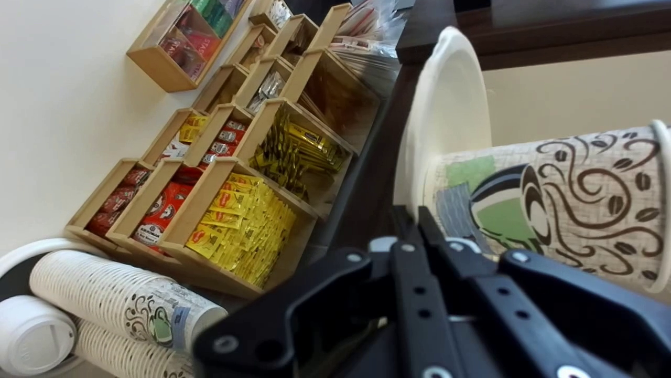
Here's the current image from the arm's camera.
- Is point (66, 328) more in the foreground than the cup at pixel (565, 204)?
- No
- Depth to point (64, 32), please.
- 26.0 inches
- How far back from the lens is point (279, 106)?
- 26.9 inches
